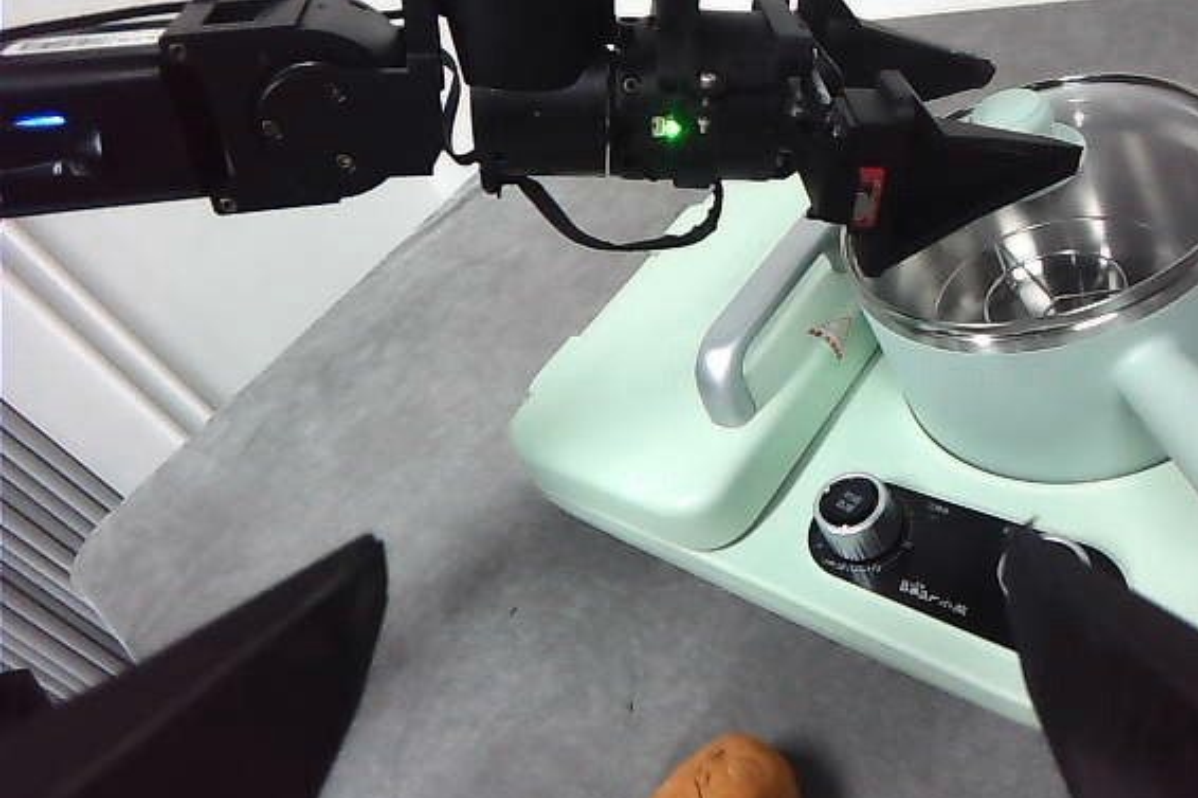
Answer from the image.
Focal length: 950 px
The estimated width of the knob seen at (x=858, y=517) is 4 cm.
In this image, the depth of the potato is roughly 37 cm.
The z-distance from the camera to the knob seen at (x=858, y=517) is 40 cm.
